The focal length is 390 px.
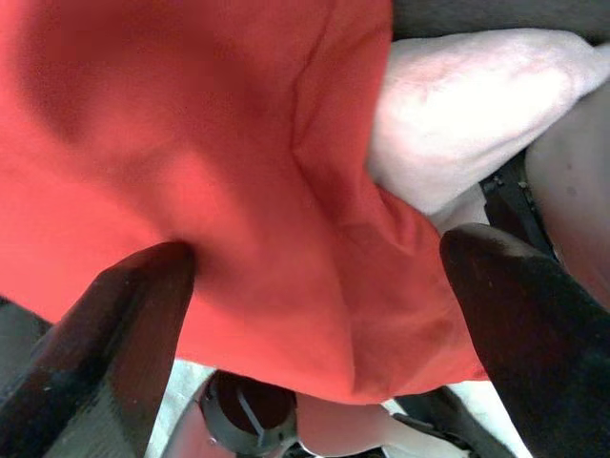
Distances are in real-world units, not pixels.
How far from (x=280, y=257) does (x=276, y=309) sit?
17 millimetres

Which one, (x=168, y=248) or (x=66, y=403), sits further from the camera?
(x=168, y=248)

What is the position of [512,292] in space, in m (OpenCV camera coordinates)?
(0.039, 0.013, 0.071)

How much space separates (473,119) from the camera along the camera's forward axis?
13.4 cm

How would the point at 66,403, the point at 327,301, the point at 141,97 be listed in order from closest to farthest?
1. the point at 66,403
2. the point at 141,97
3. the point at 327,301

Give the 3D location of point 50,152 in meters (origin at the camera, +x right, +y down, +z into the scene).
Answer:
(-0.049, -0.014, 0.075)

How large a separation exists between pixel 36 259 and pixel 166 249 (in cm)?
5.0

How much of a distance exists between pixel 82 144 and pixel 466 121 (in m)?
0.119

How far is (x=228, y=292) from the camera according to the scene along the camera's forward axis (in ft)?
0.328

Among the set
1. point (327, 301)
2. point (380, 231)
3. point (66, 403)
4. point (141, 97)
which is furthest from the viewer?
point (380, 231)

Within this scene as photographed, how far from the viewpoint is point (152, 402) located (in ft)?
0.255

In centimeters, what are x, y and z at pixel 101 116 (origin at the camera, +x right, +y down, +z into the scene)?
(-3.8, -2.0, 7.3)

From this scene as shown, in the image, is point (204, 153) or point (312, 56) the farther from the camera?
point (312, 56)

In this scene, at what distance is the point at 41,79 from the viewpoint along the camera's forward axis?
0.066 m

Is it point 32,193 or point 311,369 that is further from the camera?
point 311,369

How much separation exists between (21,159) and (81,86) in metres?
0.022

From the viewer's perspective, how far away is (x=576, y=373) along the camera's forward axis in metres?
0.058

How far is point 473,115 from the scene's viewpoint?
13.4cm

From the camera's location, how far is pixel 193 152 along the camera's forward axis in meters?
0.081

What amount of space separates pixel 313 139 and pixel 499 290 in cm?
7.3

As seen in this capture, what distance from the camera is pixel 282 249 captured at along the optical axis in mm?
98

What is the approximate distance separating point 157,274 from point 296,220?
0.040 m

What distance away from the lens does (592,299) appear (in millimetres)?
63
